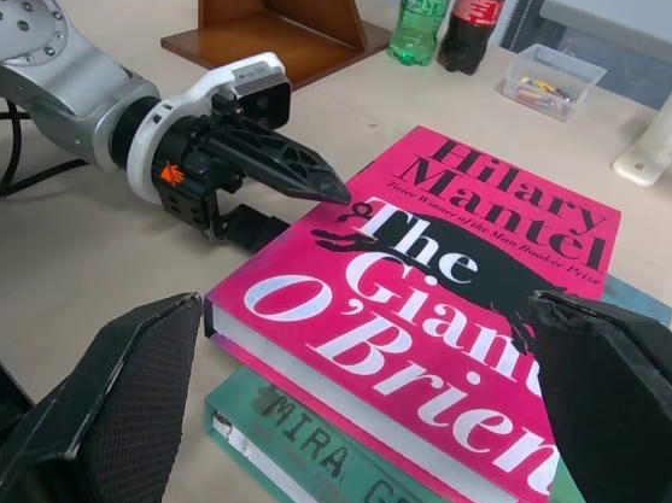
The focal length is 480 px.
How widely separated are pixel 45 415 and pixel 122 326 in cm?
1.9

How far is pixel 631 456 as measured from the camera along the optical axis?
0.067 metres

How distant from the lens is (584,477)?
0.259ft

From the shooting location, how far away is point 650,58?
776mm

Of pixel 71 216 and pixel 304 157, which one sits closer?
pixel 304 157

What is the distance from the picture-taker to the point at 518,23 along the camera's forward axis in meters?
0.860

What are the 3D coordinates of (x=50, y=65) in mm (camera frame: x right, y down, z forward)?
(-157, -102, 253)

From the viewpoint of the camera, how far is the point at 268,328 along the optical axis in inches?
8.32

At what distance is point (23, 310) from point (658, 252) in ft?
1.619

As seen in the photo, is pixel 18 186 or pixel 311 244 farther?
pixel 18 186

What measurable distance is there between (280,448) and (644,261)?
366mm

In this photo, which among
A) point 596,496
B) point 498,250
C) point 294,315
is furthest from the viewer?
point 498,250

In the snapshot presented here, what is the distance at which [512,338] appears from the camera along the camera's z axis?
234 mm

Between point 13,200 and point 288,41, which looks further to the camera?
point 288,41

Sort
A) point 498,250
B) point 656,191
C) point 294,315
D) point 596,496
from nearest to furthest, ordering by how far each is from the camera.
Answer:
point 596,496
point 294,315
point 498,250
point 656,191

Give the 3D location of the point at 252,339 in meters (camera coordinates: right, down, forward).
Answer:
(-0.038, 0.040, 0.215)

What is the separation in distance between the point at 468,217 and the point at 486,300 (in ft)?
0.226

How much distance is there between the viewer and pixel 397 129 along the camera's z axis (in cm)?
49.5

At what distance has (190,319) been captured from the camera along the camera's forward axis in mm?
96

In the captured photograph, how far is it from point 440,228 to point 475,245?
22mm

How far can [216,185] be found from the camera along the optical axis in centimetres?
26.7

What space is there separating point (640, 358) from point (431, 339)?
156 millimetres

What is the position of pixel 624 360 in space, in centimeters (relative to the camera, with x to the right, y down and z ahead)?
(4.2, 1.6, 6.9)
